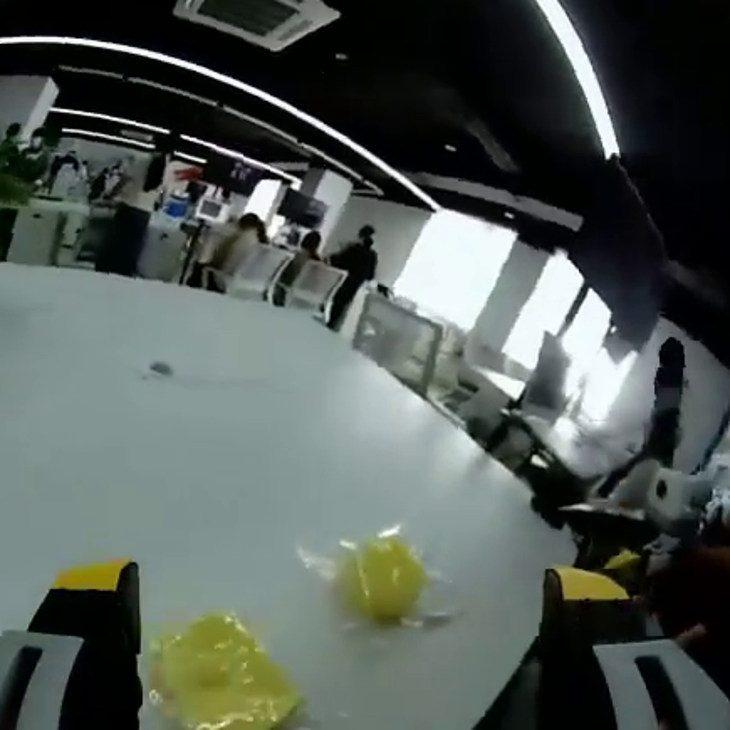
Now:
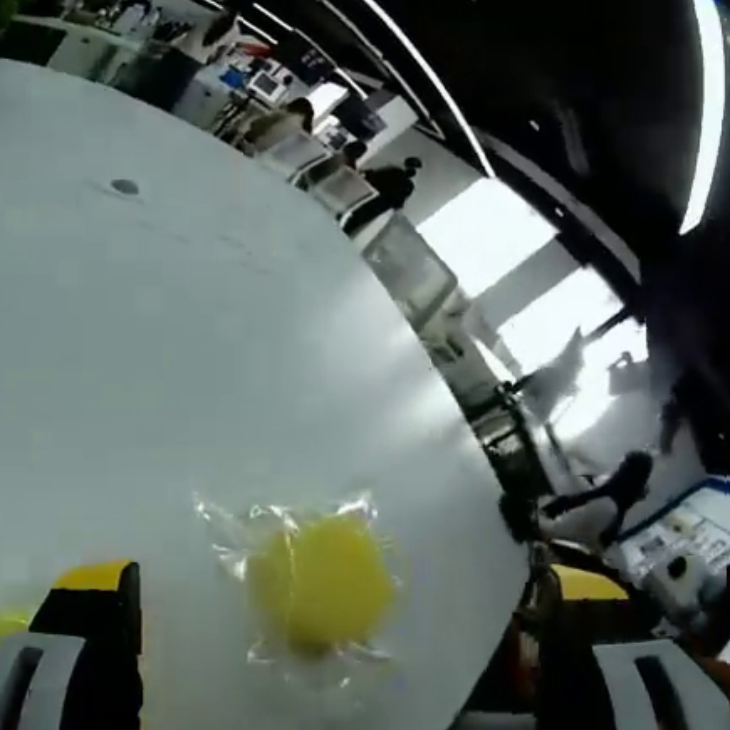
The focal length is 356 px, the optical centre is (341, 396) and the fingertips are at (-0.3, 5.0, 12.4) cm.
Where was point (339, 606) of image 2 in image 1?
[394, 591]
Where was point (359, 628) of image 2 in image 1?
[411, 601]
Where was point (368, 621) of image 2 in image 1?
[416, 596]
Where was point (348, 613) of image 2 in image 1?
[401, 594]
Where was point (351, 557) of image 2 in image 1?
[396, 561]
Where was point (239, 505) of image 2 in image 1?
[326, 550]
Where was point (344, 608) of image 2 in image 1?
[398, 591]
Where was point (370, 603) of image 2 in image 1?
[415, 585]
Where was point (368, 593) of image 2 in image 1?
[412, 579]
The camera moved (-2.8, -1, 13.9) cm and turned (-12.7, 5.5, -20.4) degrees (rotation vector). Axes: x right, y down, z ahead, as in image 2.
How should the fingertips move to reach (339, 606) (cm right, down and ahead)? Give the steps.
Same point in image 1: (394, 591)
Lens distortion: large, but it mostly cancels out here
With the camera's turn undone = (394, 591) rotated by (12.7, -5.5, 20.4) degrees = (305, 499)
Shift in y = 499 - 606 = -107 px
Pixels from centre = 499 - 396 = 103 px
Depth = (focal length * move down - pixels from centre * move ahead) / shift = (356 * (-1) - 103 * 13.9) / (-107) = (-356 - 1431.7) / (-107) = -1787.7 / (-107) = 16.7 cm
Right of the camera ~ -0.1 cm
Down from the camera ~ 11.3 cm
From the fingertips = (right, down, depth) - fingertips = (-0.1, 11.3, 16.7) - (-0.3, 5.0, 12.4) = (0.2, 6.3, 4.3) cm
Would the fingertips close on that exact spot? no
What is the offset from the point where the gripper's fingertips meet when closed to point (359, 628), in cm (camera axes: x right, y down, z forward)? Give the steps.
Same point in image 1: (411, 601)
Lens distortion: large, but it mostly cancels out here
With the camera's turn undone = (411, 601) rotated by (12.7, -5.5, 20.4) degrees = (317, 511)
Shift in y = 511 - 628 = -117 px
Pixels from centre = 511 - 396 = 115 px
Depth = (focal length * move down - pixels from centre * move ahead) / shift = (356 * (-1) - 115 * 13.9) / (-117) = (-356 - 1598.5) / (-117) = -1954.5 / (-117) = 16.7 cm
Right of the camera ~ 1.0 cm
Down from the camera ~ 12.9 cm
From the fingertips = (right, down, depth) - fingertips = (1.0, 12.9, 16.7) - (-0.3, 5.0, 12.4) = (1.3, 7.9, 4.3) cm
Would the fingertips close on that exact spot? no
